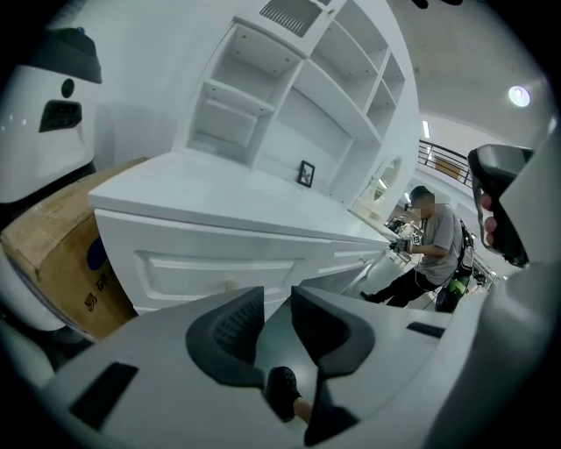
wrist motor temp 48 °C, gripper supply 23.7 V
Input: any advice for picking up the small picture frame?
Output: Grip it gently by its edges and keep pressure off the front face.
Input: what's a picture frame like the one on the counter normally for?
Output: displaying a photo or picture
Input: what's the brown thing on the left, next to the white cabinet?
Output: It's a cardboard box.
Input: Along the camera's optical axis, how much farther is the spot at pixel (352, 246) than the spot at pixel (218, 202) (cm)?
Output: Depth difference is 18.7cm.
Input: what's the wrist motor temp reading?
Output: 48 °C
